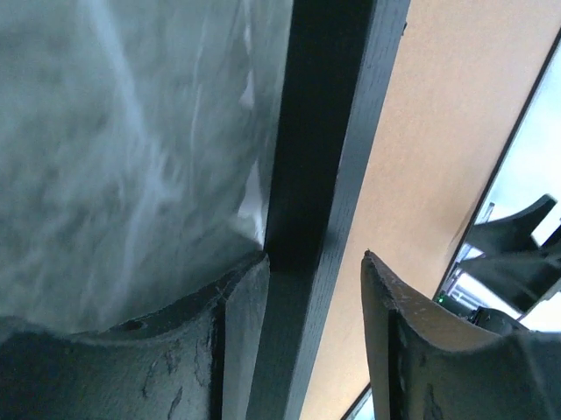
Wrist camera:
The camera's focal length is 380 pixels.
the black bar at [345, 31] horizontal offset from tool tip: right: 1.1 centimetres
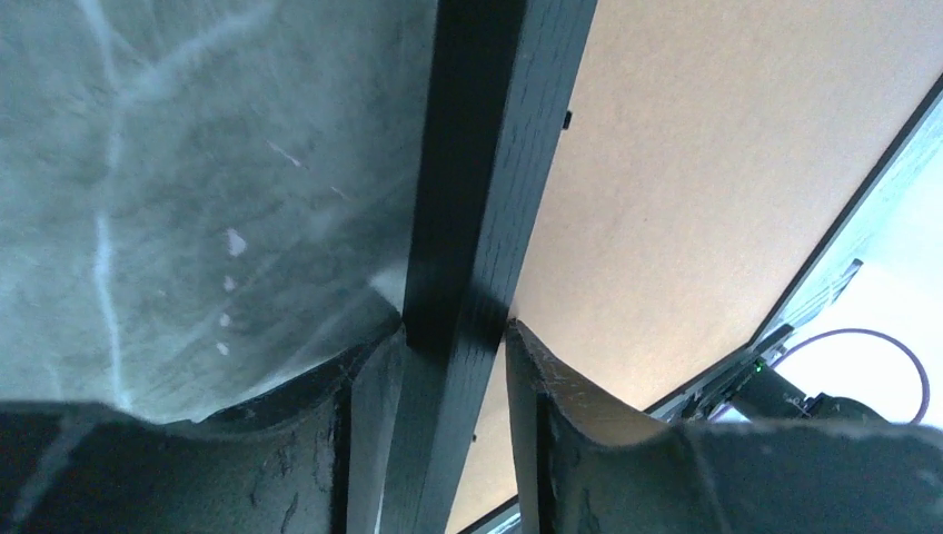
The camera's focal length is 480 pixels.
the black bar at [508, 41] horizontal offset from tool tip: right: 1.4 centimetres
